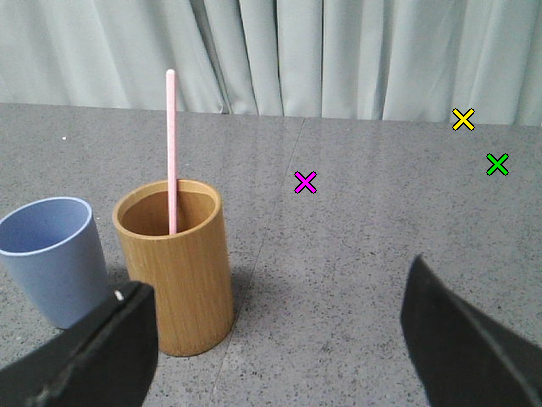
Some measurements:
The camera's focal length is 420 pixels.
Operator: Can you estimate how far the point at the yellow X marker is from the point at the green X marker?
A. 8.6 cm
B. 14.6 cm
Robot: B
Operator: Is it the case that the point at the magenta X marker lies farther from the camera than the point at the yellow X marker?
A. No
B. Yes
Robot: A
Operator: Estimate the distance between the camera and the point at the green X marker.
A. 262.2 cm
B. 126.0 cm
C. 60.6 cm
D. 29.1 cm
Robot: C
